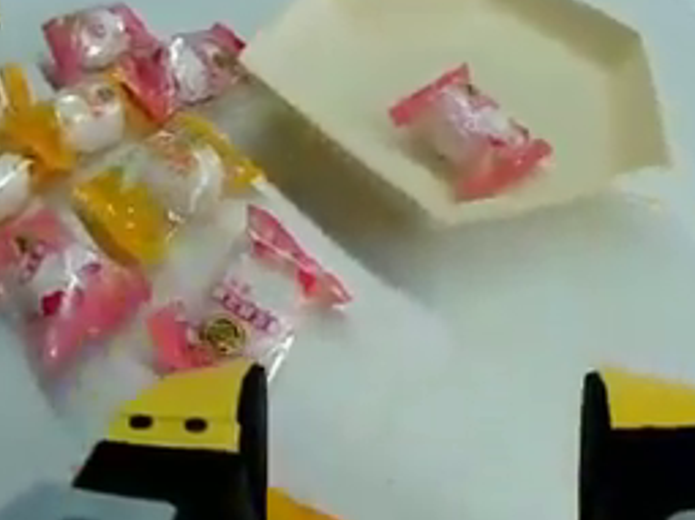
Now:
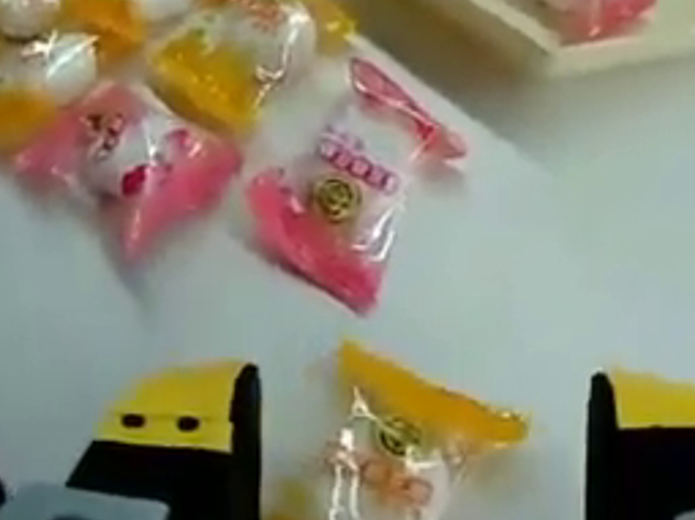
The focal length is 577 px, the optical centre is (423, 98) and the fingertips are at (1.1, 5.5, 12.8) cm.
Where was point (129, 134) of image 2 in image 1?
[50, 261]
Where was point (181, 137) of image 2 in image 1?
[94, 269]
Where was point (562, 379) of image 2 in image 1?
[414, 511]
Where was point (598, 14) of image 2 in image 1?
[489, 170]
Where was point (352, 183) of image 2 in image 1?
[239, 325]
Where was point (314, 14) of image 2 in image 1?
[223, 160]
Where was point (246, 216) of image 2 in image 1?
[148, 344]
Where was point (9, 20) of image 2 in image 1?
out of view
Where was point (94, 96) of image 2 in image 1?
[25, 216]
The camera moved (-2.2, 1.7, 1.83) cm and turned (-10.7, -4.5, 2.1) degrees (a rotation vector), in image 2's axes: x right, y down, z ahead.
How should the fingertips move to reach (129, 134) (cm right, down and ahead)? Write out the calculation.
Same point in image 1: (50, 261)
Lens distortion: too large to triangulate
Depth by eye ≈ 15.5 cm
Right of the camera ≈ -8.7 cm
Down from the camera ≈ 1.1 cm
From the fingertips = (right, down, depth) - fingertips = (-8.7, 1.1, 15.5) - (1.1, 5.5, 12.8) = (-9.8, -4.4, 2.7) cm
If I closed now, would that point be between the fingertips? no
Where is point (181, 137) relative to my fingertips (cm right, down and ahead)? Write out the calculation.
Same point in image 1: (94, 269)
Lens distortion: too large to triangulate
Depth by eye ≈ 15.8 cm
Right of the camera ≈ -7.1 cm
Down from the camera ≈ 1.1 cm
From the fingertips = (right, down, depth) - fingertips = (-7.1, 1.1, 15.8) - (1.1, 5.5, 12.8) = (-8.2, -4.4, 3.0) cm
If I closed now, would that point be between the fingertips? no
